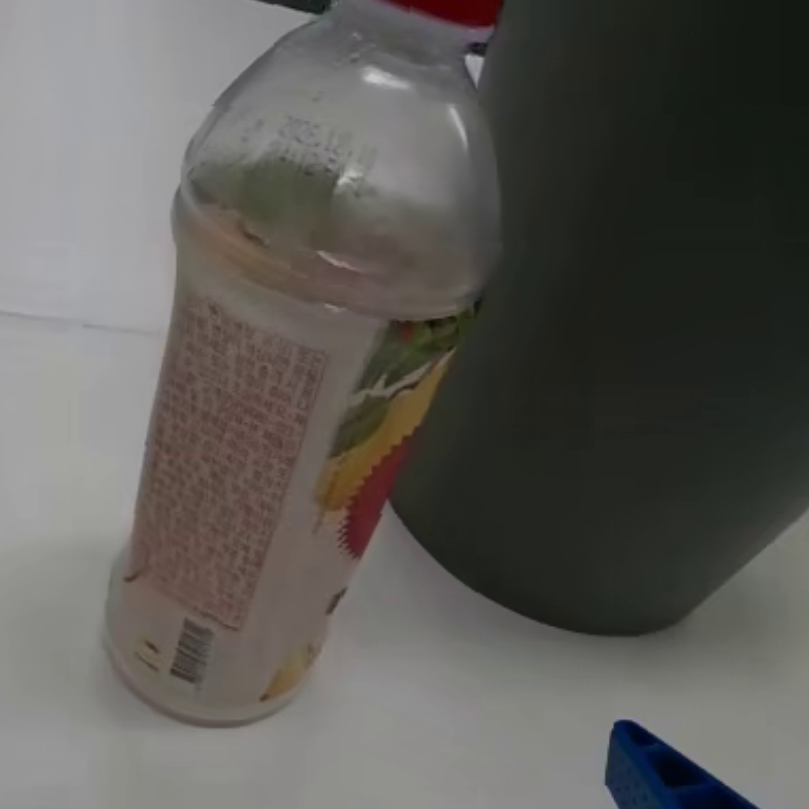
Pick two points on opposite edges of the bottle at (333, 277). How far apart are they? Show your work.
Real span ≈ 5.9 cm
Endpoints: (177, 252), (477, 301)
Span in pixels = √((477 − 177)² + (301 − 252)²) = 304 px
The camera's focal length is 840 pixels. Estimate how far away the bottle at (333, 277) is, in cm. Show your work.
Depth = focal length × real span / span in pixels = 840 × 5.9 / 304 = 16.3 cm
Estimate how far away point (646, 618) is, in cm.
31.4
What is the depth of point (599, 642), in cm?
31.3
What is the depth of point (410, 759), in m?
0.255
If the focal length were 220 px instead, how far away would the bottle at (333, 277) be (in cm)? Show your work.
Depth = focal length × real span / span in pixels = 220 × 5.9 / 304 = 4.3 cm
